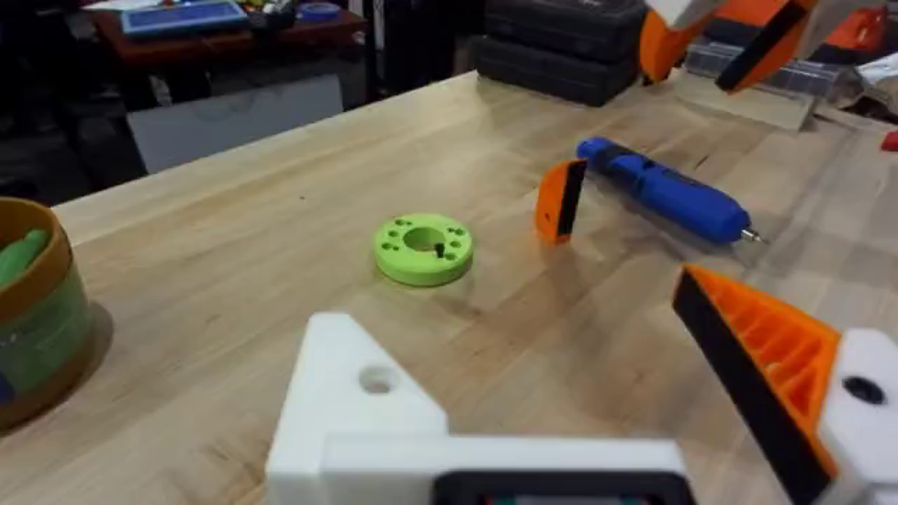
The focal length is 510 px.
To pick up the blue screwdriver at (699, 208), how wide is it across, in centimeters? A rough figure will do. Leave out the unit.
4
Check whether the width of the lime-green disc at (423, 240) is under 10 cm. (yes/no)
Yes.
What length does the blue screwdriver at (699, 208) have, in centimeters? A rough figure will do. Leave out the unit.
22
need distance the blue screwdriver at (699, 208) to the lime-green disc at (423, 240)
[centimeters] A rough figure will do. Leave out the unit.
27
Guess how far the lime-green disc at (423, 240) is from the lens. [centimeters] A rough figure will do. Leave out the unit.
48
